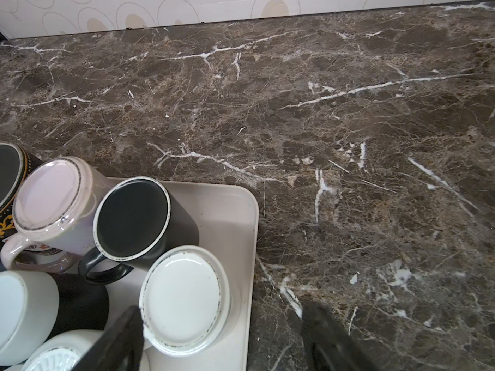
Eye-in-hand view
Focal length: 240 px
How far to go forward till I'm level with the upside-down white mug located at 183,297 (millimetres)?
About 76 mm.
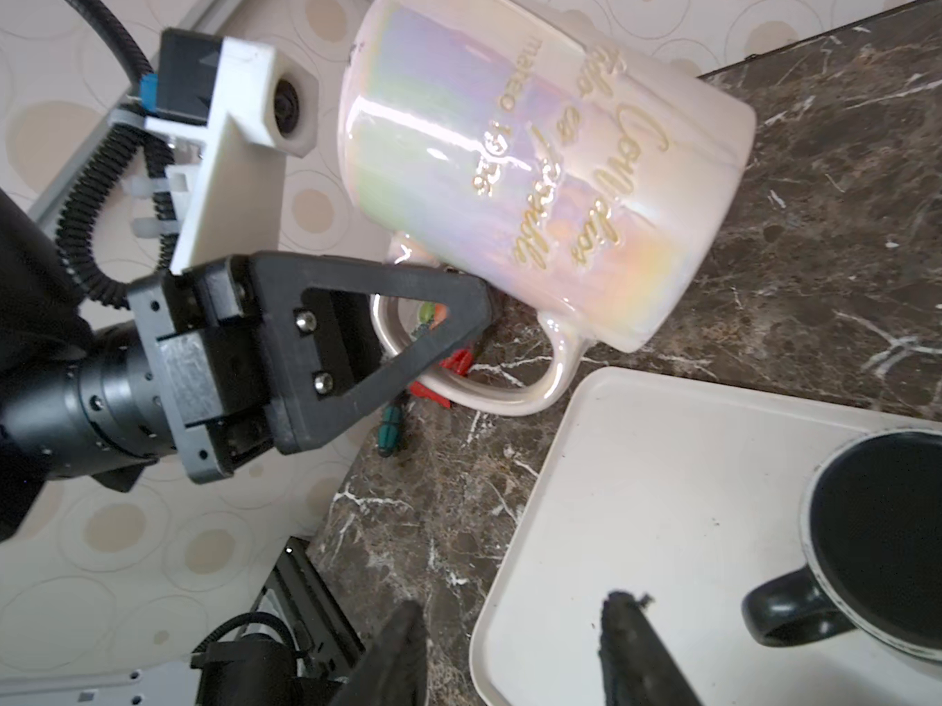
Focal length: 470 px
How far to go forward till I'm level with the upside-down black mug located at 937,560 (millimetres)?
About 55 mm.
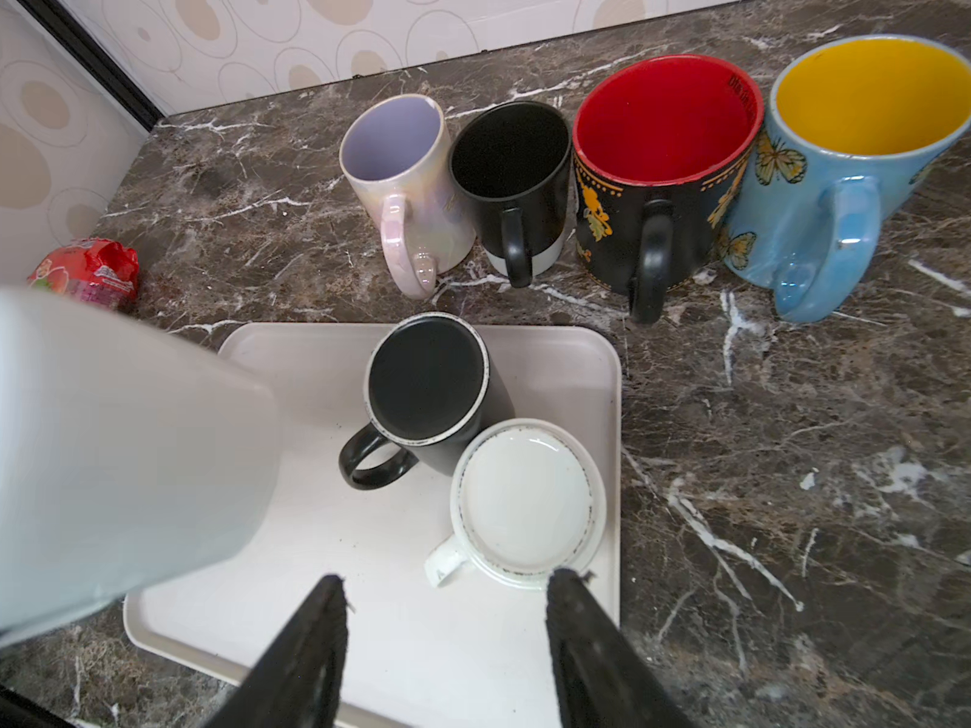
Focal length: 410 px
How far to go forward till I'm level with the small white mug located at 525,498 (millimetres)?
About 97 mm.
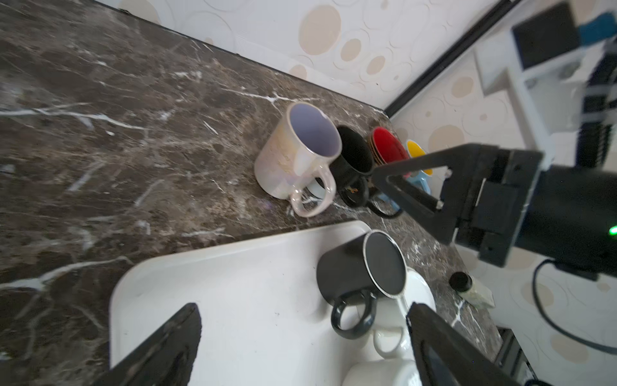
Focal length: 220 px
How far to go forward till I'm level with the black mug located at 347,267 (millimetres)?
About 142 mm.
